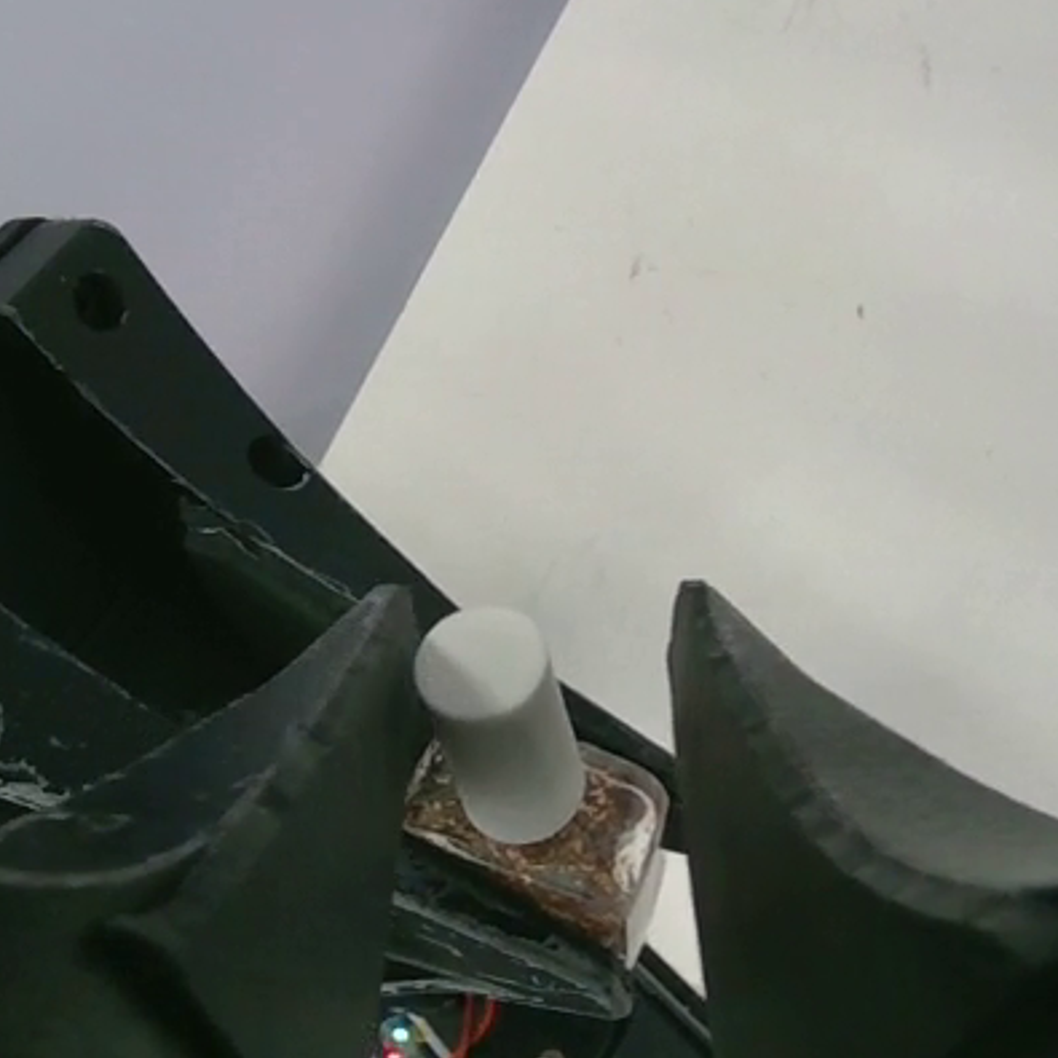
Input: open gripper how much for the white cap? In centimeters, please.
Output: 1.4 cm.
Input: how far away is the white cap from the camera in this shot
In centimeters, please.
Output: 12.7 cm.
